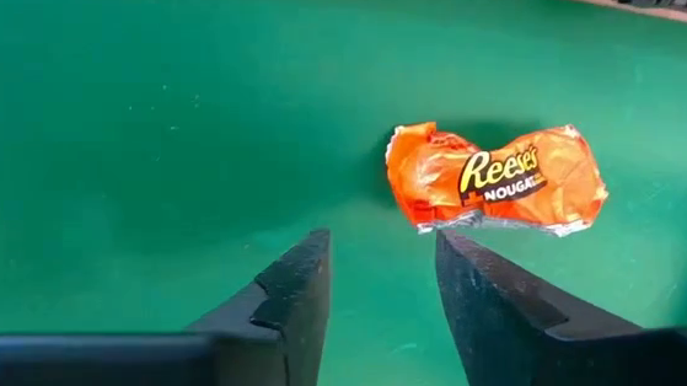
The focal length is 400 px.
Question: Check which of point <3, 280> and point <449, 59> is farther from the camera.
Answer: point <449, 59>

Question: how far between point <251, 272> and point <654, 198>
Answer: ~18.2 centimeters

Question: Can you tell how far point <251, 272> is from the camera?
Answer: ~12.3 centimeters

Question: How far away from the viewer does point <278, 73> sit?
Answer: ~10.8 centimeters

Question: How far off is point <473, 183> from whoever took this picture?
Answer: ~11.4 centimeters

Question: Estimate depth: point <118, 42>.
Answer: ~9.5 centimeters

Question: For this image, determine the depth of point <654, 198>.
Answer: ~17.9 centimeters

